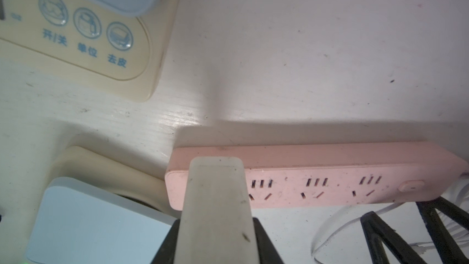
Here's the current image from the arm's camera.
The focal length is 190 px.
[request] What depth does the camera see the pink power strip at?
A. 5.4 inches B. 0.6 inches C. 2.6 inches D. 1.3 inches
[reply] A. 5.4 inches
